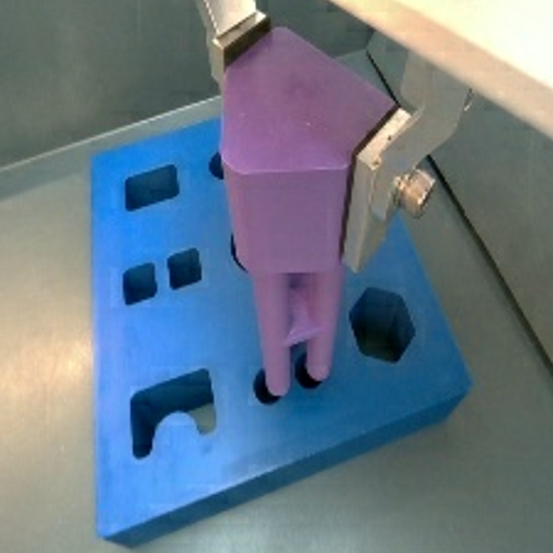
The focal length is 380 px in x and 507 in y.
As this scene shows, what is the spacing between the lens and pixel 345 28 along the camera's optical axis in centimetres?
42.5

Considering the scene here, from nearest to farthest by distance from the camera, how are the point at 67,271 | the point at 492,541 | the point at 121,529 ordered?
the point at 121,529 → the point at 492,541 → the point at 67,271

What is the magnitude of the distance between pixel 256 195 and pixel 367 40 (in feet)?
1.271

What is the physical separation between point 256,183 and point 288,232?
2.2 cm

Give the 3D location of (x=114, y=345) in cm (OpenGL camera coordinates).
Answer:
(-10.6, -3.4, -25.1)

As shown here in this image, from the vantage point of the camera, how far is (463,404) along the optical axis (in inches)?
10.93

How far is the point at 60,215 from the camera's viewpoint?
1.192ft

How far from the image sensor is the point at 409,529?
0.247 metres

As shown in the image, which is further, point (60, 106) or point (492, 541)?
point (60, 106)

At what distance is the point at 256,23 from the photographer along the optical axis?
13.8 cm

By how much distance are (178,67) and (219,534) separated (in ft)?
1.091

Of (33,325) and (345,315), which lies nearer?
(345,315)

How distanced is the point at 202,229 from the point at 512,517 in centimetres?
25.7

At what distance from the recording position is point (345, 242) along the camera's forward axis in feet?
0.453

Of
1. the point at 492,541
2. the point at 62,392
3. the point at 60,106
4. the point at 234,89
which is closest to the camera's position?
the point at 234,89

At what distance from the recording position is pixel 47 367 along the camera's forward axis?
11.84 inches

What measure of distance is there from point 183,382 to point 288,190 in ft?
0.524

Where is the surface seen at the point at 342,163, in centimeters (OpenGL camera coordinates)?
(2.0, 2.5, -11.2)

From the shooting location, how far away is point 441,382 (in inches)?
9.25

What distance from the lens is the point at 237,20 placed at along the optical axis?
0.135 metres

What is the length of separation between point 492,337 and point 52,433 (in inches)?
13.26

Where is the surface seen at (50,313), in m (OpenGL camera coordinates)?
(-0.189, -0.023, -0.320)

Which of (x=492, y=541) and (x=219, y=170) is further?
(x=219, y=170)
